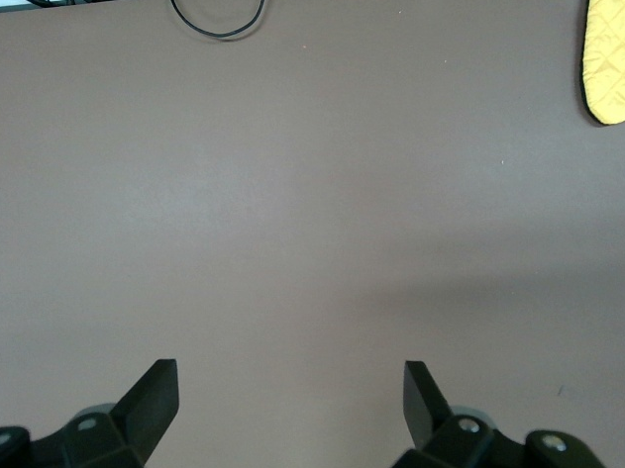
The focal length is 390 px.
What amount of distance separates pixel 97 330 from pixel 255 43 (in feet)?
1.75

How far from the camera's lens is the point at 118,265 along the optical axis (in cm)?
62.8

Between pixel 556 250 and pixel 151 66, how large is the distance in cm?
70.6

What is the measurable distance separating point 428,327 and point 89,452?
22.67 inches

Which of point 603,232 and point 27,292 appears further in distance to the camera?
point 27,292

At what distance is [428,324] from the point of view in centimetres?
61.1

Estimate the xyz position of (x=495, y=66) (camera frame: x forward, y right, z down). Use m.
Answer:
(0.592, 0.284, -0.260)

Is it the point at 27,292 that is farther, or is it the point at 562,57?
the point at 27,292

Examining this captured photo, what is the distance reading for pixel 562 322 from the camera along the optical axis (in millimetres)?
603

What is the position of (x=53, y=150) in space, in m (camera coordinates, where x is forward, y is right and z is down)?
(0.624, -0.421, -0.136)

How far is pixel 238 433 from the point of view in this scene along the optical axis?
0.63 metres

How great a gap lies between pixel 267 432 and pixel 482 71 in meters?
0.68

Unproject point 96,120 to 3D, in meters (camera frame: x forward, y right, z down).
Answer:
(0.619, -0.349, -0.184)

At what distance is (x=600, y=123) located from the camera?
588 millimetres

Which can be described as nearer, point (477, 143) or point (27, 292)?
point (477, 143)

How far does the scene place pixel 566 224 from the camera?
59.7cm

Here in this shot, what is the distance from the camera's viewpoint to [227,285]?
622mm

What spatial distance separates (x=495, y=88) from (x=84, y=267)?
0.72m

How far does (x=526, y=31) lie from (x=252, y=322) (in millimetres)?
626

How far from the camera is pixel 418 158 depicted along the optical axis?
1.973 ft

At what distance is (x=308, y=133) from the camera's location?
60.7 cm
